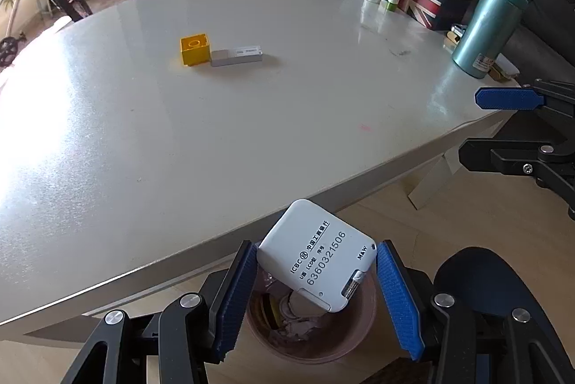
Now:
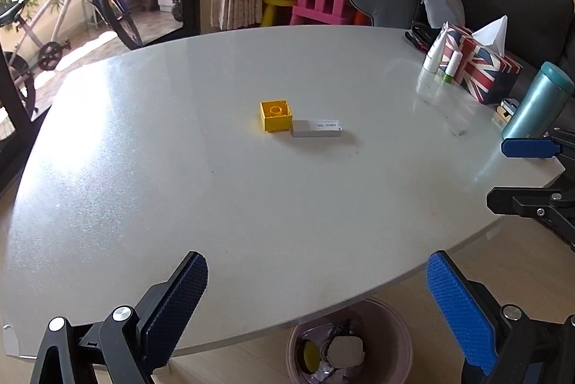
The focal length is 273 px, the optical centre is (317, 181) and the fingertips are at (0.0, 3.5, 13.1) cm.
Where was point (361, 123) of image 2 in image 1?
[290, 50]
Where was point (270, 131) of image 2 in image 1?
[190, 64]
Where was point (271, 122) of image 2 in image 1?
[189, 54]
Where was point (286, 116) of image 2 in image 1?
[204, 46]
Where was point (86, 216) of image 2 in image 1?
[44, 190]
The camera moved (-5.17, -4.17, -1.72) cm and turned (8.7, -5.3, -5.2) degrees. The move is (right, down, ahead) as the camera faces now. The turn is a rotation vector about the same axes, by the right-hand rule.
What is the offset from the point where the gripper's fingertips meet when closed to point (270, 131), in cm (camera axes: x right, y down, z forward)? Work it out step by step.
Match in image 1: (190, 64)
Lens distortion: too large to triangulate
Estimated depth ≈ 30.8 cm
Right of the camera = (x - centre x) * depth / focal length = (270 - 317) * 30.8 / 273 = -5.3 cm
Down from the camera = (y - centre y) * depth / focal length = (131 - 181) * 30.8 / 273 = -5.6 cm
From the fingertips = (right, down, depth) - fingertips = (-5.3, -5.6, 30.8) - (0.0, 3.5, 13.1) = (-5.3, -9.1, 17.7) cm
Would the fingertips close on that exact spot? no
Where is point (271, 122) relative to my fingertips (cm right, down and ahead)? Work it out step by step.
Match in image 1: (189, 54)
Lens distortion: too large to triangulate
Estimated depth ≈ 29.6 cm
Right of the camera ≈ -5.1 cm
Down from the camera ≈ -6.5 cm
From the fingertips = (right, down, depth) - fingertips = (-5.1, -6.5, 29.6) - (0.0, 3.5, 13.1) = (-5.1, -10.0, 16.5) cm
Would the fingertips close on that exact spot? no
